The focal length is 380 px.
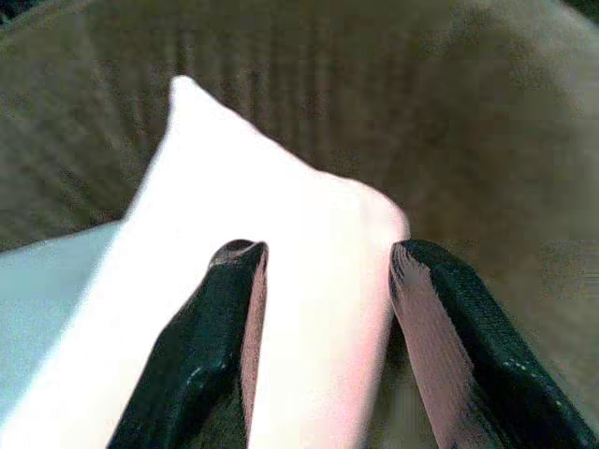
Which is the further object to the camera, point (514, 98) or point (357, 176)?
point (357, 176)

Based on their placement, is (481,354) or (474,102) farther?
(474,102)

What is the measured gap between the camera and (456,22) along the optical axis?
1.226 feet

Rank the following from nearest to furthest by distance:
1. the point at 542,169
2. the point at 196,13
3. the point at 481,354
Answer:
the point at 481,354 → the point at 542,169 → the point at 196,13

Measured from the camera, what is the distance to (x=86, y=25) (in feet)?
1.605

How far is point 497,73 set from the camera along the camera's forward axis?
0.342 metres

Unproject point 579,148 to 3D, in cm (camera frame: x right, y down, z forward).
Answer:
(21.8, -5.7, 29.7)

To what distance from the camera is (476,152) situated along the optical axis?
0.338 m

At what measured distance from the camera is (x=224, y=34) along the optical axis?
0.461 m

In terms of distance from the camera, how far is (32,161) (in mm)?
500

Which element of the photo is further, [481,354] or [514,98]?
[514,98]

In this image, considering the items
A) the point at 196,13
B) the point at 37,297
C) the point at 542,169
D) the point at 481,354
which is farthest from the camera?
the point at 196,13

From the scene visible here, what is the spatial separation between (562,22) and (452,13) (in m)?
0.094

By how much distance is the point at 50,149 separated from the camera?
505mm

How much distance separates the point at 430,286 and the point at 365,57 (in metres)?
0.386

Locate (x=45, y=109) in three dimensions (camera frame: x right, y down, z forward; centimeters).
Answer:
(-32.6, -14.4, 49.3)

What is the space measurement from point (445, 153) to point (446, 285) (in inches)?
12.63

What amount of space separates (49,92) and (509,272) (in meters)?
0.562

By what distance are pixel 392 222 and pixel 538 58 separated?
0.643 ft

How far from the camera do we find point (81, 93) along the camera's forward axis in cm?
49.9

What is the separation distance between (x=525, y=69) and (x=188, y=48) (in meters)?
0.371

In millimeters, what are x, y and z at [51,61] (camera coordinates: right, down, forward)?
(-315, -204, 489)

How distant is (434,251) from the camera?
0.085m
